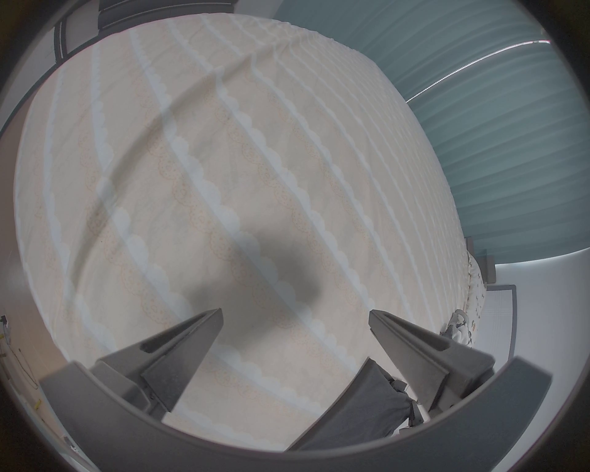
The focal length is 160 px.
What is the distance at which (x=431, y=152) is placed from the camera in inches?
25.04

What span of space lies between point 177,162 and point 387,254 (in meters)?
0.301

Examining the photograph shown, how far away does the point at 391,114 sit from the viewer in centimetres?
39.6

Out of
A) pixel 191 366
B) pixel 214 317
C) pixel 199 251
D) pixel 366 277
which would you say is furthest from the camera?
pixel 366 277

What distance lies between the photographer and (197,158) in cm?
12.6

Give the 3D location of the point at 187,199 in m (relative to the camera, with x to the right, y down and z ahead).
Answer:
(-0.090, -0.032, 0.119)

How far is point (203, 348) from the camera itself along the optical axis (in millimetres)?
67

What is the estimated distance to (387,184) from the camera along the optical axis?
273 millimetres

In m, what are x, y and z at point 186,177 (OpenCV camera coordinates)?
(-0.094, -0.052, 0.120)

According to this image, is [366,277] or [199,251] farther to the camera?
[366,277]

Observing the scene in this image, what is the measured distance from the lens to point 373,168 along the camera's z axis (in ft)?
0.838

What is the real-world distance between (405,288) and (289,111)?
1.163 ft

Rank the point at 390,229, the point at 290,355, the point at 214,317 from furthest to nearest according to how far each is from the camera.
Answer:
the point at 390,229
the point at 290,355
the point at 214,317

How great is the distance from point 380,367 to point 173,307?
29.4cm

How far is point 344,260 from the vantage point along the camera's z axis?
0.189m

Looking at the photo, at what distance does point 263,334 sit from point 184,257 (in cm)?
9.7

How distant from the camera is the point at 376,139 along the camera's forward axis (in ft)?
0.945

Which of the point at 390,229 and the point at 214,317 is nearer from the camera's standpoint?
the point at 214,317

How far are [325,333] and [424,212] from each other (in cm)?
42.4

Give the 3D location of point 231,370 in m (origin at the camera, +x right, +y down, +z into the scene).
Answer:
(-0.056, 0.121, 0.111)

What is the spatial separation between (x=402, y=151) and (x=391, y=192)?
0.689ft

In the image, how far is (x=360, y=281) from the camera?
0.198 metres
